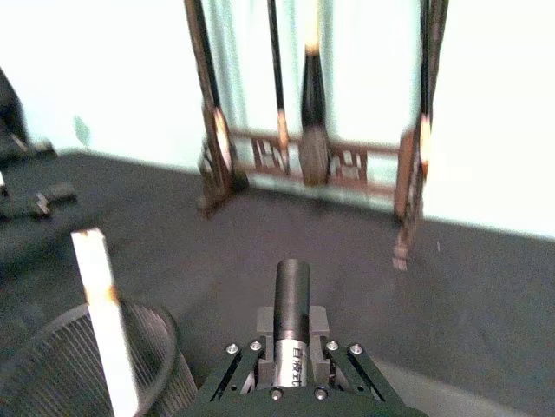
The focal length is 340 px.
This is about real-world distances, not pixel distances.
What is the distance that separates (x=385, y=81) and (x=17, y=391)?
383mm

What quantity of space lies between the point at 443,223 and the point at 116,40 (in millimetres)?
551

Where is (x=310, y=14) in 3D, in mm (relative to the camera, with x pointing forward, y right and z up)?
(290, 30, 166)

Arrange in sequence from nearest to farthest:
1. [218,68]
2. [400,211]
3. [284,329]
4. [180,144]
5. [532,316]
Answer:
[284,329] < [532,316] < [400,211] < [218,68] < [180,144]

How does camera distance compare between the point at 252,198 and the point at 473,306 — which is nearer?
the point at 473,306

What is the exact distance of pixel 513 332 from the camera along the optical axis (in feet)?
0.854

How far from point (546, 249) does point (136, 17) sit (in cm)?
59.1

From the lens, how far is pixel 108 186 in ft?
1.886

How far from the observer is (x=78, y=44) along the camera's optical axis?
1.953ft

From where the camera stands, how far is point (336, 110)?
1.305ft

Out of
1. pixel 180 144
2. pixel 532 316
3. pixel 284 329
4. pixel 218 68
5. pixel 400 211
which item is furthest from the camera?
pixel 180 144

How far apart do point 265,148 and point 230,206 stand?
106 mm

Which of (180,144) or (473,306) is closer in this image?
(473,306)

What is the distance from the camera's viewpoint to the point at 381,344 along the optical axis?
0.266m

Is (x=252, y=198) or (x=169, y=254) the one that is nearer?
(x=169, y=254)

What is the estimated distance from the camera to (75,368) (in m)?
0.203

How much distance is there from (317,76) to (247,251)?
0.647 feet

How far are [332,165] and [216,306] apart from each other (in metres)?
0.191

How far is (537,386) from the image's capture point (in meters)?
0.226

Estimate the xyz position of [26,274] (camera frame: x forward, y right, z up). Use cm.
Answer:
(38.7, -28.5, -7.6)

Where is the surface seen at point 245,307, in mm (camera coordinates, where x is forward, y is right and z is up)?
(315, -27, -91)

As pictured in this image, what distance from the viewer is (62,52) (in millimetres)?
631

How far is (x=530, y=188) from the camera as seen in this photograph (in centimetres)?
33.2
